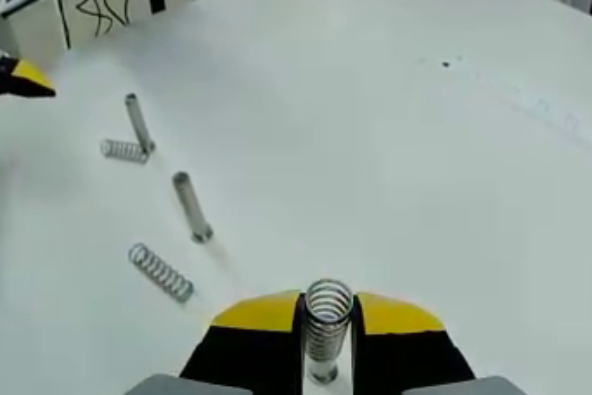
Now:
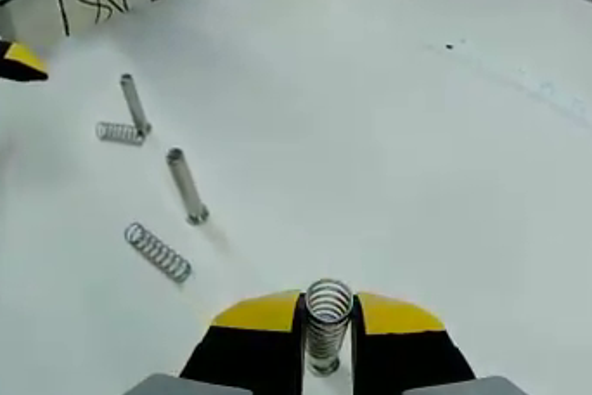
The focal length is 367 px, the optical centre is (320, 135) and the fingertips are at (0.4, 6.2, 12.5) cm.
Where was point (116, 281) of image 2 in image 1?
[120, 298]
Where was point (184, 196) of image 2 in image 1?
[188, 215]
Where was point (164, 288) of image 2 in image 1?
[166, 306]
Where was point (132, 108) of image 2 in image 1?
[136, 127]
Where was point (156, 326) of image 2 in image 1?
[158, 343]
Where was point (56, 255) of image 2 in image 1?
[62, 271]
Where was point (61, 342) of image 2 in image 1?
[67, 356]
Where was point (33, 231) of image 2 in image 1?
[39, 246]
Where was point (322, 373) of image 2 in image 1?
[322, 382]
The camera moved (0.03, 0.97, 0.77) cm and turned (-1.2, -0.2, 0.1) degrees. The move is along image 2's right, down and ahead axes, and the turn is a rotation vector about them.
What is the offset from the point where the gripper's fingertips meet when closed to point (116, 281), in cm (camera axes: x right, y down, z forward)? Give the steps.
Same point in image 1: (120, 298)
Lens distortion: too large to triangulate
Depth ~ 19.5 cm
Right of the camera ~ -13.1 cm
Down from the camera ~ 9.4 cm
Offset = (right, down, depth) - fingertips = (-13.1, 9.4, 19.5) - (0.4, 6.2, 12.5) = (-13.5, 3.2, 7.0) cm
Between the fingers? no
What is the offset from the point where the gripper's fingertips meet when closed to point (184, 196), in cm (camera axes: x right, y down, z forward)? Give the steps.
Same point in image 1: (188, 215)
Lens distortion: too large to triangulate
Depth ~ 21.9 cm
Right of the camera ~ -8.7 cm
Down from the camera ~ 3.9 cm
Offset = (right, down, depth) - fingertips = (-8.7, 3.9, 21.9) - (0.4, 6.2, 12.5) = (-9.1, -2.3, 9.4) cm
Between the fingers? no
